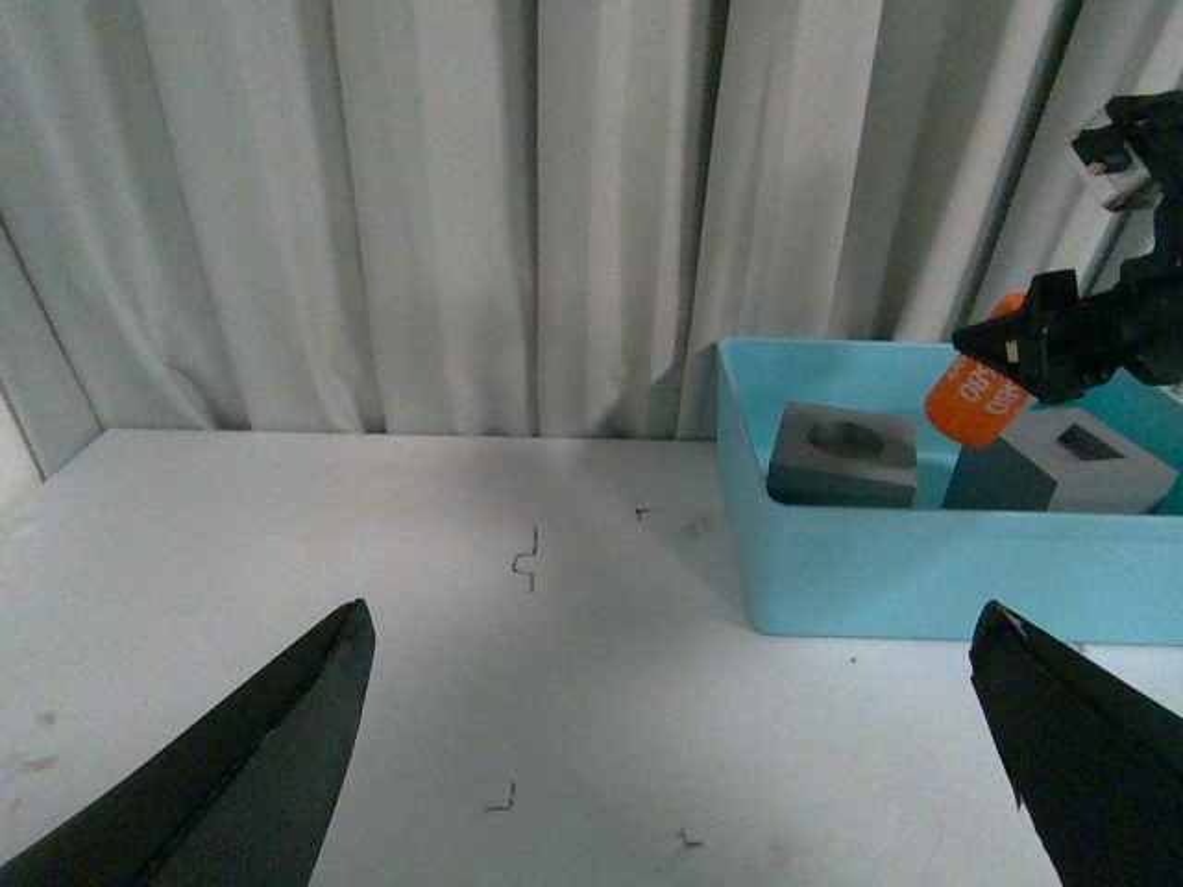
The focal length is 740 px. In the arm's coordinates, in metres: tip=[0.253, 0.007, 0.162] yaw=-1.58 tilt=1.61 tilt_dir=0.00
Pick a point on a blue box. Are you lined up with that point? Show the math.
Blue box: pixel (827, 571)
Going straight down, the gripper lands: below the image
Error right in the image ≈ 0.133 m
Error up in the image ≈ 0.262 m
Image right, in the arm's axes = (cos(yaw), sin(yaw)) = (cos(-1.58), sin(-1.58)) = (-0.009, -1.000)
Image up, in the arm's axes = (-sin(yaw), cos(yaw)) = (1.000, -0.009)
Move = error right * image right + error up * image up = 0.133 * (-0.009, -1.000) + 0.262 * (1.000, -0.009) = (0.261, -0.135) m
Target = tip + move = (0.253, 0.007) + (0.261, -0.135) = (0.514, -0.128) m
Distance to move = sqrt(0.261^2 + (-0.135)^2) = 0.294 m
Lined up (within 0.02 m)? 0.294 >= 0.02, so no
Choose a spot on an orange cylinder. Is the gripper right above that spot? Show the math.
Orange cylinder: pixel (975, 401)
Going straight down, the gripper lands: below the image
Error right in the image ≈ 0.204 m
Error up in the image ≈ 0.289 m
Image right, in the arm's axes = (cos(yaw), sin(yaw)) = (cos(-1.58), sin(-1.58)) = (-0.009, -1.000)
Image up, in the arm's axes = (-sin(yaw), cos(yaw)) = (1.000, -0.009)
Move = error right * image right + error up * image up = 0.204 * (-0.009, -1.000) + 0.289 * (1.000, -0.009) = (0.287, -0.207) m
Target = tip + move = (0.253, 0.007) + (0.287, -0.207) = (0.540, -0.200) m
Distance to move = sqrt(0.287^2 + (-0.207)^2) = 0.354 m
Lined up (within 0.02 m)? 0.354 >= 0.02, so no
